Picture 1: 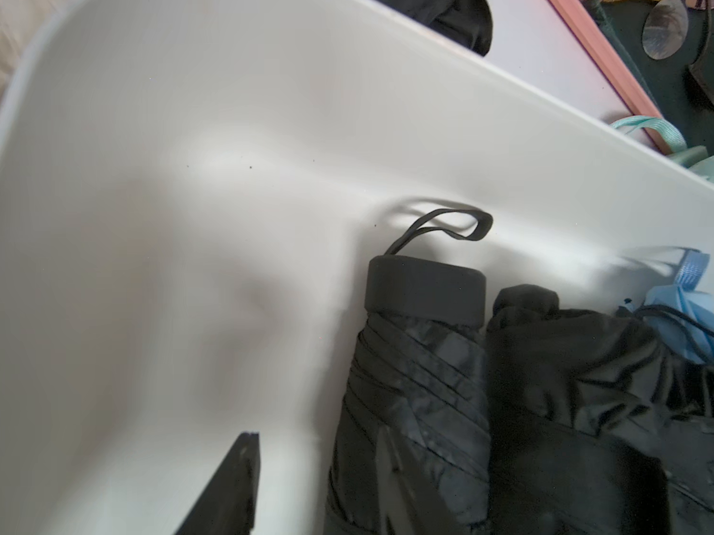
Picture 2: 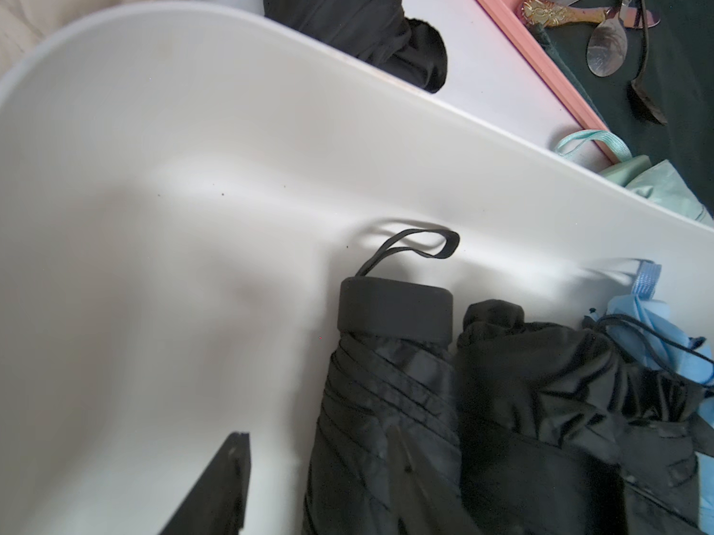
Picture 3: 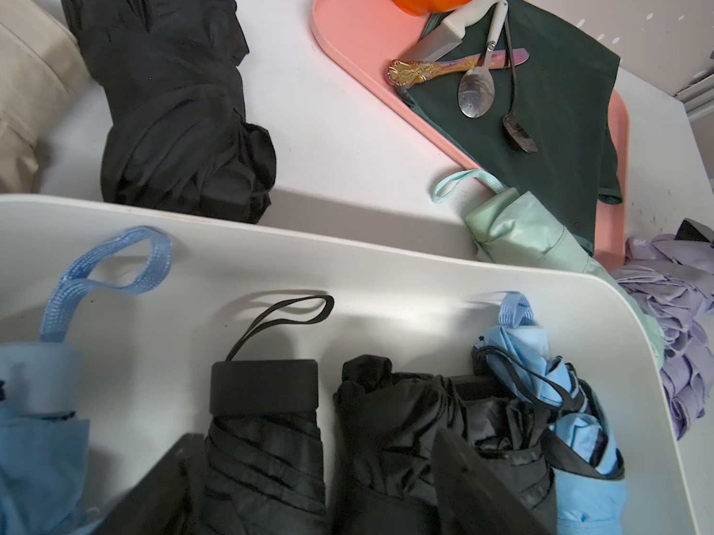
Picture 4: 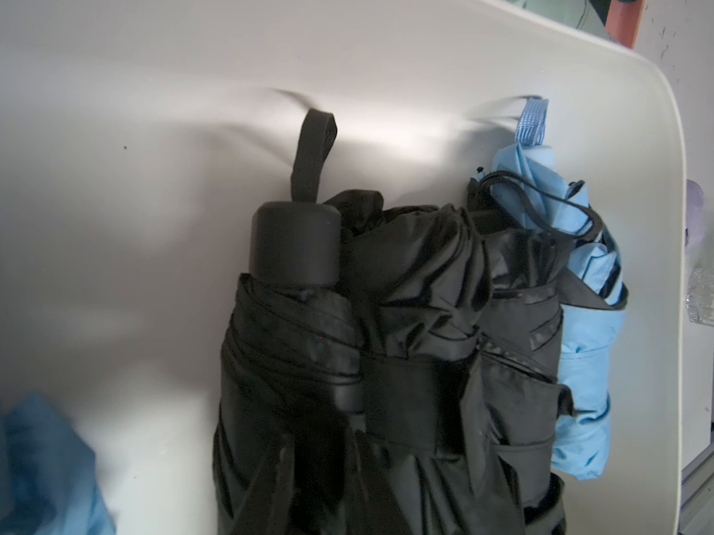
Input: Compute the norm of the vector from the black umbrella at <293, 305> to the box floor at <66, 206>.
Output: 8 centimetres
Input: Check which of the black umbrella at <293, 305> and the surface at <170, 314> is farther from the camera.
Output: the surface at <170, 314>
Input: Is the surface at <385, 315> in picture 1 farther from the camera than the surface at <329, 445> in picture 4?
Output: yep
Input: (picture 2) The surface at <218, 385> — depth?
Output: 13 centimetres
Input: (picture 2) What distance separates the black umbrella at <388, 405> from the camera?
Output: 13 centimetres
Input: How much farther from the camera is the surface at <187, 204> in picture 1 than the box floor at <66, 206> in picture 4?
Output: 4 centimetres
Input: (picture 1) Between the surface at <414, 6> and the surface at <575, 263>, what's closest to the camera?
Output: the surface at <414, 6>
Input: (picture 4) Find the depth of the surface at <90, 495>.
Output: 10 centimetres
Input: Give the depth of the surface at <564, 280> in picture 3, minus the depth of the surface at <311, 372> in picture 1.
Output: 7 centimetres
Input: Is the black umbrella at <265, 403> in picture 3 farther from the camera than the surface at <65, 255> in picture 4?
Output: yep
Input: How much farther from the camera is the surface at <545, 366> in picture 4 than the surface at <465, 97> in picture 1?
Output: 3 centimetres
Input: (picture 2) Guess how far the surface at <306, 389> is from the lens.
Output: 15 centimetres
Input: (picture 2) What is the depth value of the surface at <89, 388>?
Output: 11 centimetres
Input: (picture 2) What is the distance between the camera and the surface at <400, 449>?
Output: 9 centimetres
